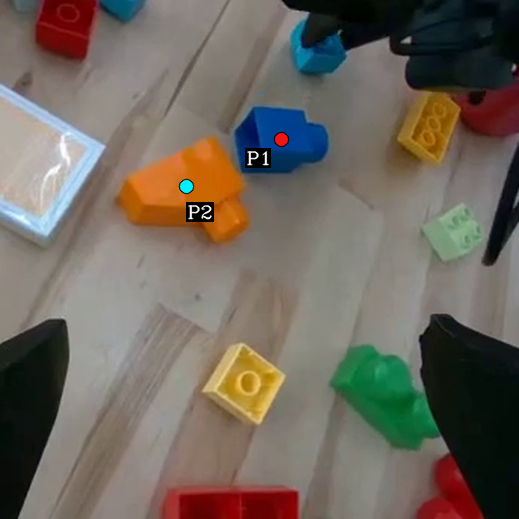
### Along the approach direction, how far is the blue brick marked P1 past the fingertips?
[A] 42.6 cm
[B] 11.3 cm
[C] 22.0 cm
C

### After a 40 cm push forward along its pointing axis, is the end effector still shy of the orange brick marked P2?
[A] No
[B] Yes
A

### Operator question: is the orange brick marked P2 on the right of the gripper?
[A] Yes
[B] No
B

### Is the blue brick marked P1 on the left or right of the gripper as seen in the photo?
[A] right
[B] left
A

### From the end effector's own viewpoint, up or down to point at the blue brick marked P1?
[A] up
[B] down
A

